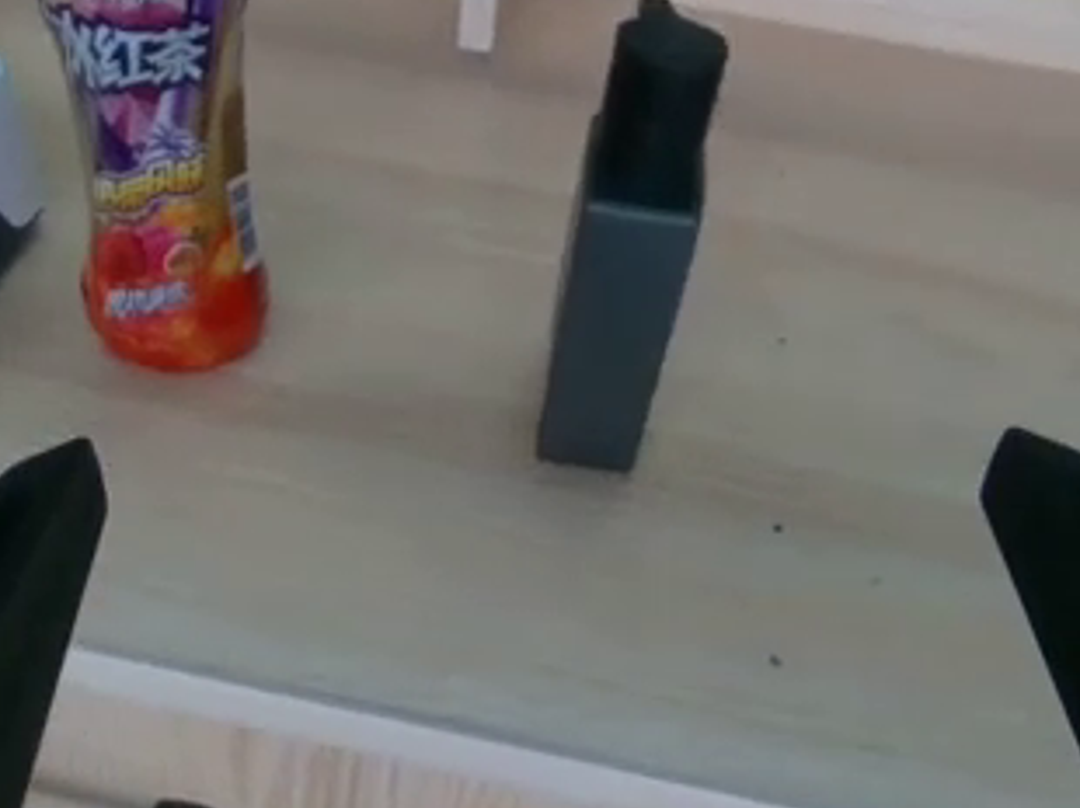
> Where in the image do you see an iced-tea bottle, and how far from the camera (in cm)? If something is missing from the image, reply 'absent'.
column 155, row 120, 33 cm
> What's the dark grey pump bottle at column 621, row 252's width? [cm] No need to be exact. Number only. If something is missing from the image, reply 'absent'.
3
